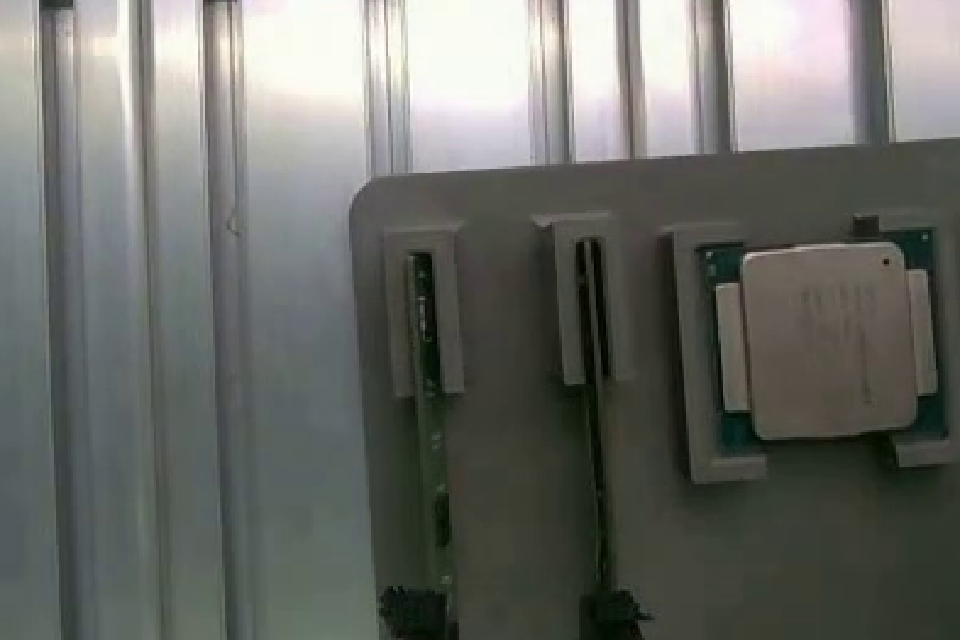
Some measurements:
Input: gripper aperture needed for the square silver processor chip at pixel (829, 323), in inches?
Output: 1.5 in
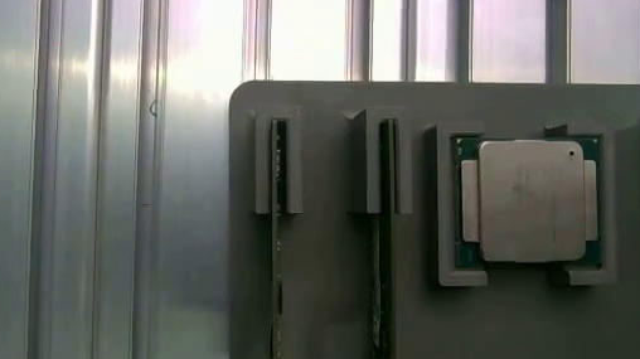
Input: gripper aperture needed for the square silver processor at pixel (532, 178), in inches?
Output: 1.5 in
